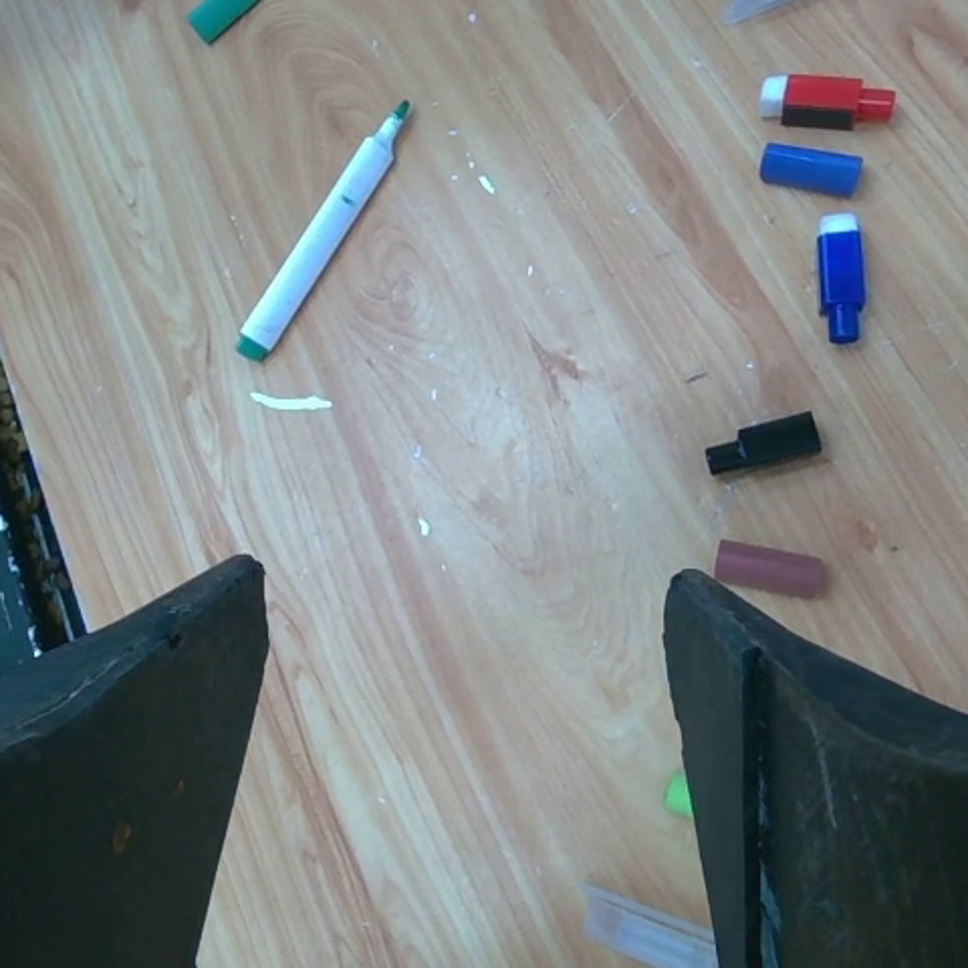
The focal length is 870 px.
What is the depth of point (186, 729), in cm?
11.0
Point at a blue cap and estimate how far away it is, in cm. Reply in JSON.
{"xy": [811, 170], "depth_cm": 27.3}
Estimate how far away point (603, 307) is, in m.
0.293
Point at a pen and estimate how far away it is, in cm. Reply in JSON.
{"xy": [331, 222], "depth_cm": 31.9}
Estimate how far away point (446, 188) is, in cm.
31.7
